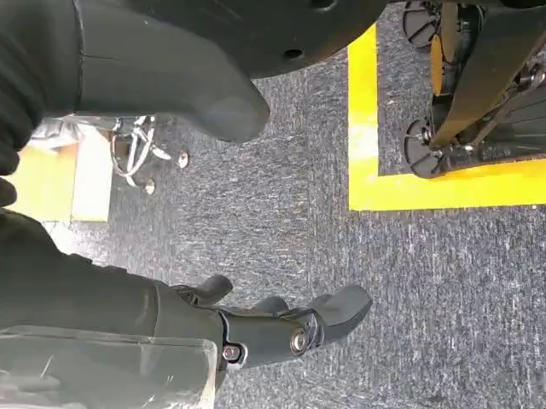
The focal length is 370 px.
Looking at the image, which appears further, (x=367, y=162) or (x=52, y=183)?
(x=52, y=183)

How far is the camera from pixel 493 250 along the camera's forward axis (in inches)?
21.16

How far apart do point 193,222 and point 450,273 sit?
0.686 meters

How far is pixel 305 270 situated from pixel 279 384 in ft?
0.855

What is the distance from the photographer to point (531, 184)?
1.675ft

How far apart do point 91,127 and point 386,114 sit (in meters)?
1.049

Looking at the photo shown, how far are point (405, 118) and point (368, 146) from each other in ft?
0.269

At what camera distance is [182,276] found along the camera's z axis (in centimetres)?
105.9

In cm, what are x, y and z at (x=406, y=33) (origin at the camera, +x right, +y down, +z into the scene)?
(23.1, -29.6, 63.8)

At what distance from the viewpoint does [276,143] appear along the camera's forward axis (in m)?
0.845

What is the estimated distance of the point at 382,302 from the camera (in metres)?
0.648

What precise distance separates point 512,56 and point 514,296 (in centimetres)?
37.2

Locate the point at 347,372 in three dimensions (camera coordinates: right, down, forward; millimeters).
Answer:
(139, 315, 684)

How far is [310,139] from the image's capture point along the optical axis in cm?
77.9

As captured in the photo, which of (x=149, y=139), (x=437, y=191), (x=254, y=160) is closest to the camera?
(x=437, y=191)

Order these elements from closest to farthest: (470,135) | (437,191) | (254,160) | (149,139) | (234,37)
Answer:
1. (234,37)
2. (470,135)
3. (437,191)
4. (254,160)
5. (149,139)

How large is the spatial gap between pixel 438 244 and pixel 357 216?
0.505 feet

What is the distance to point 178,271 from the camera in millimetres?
1074

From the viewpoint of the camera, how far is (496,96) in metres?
0.348

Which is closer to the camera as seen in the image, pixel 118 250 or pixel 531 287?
pixel 531 287

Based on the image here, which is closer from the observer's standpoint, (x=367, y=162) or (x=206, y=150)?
(x=367, y=162)

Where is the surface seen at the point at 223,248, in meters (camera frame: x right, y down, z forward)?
(-0.128, 0.113, 0.948)

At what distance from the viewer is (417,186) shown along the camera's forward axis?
24.38 inches
